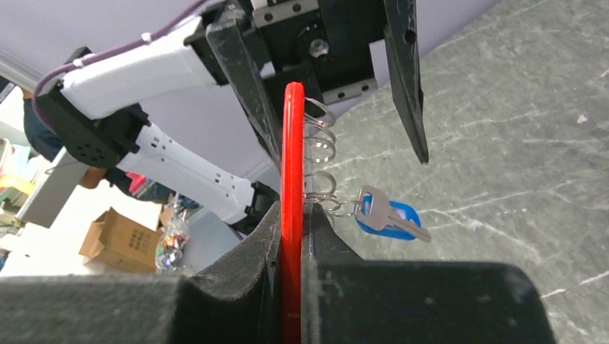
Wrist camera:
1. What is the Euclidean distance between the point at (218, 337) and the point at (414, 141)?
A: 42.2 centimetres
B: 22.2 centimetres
B
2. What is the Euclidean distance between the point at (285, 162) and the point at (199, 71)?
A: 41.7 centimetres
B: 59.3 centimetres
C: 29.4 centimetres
C
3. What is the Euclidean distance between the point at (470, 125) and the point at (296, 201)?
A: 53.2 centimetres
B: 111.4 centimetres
A
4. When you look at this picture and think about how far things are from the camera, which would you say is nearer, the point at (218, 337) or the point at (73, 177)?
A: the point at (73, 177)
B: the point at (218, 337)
B
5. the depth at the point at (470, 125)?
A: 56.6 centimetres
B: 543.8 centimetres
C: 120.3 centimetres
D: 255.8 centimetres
A
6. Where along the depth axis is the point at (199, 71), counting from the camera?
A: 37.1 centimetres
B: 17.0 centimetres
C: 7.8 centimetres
A
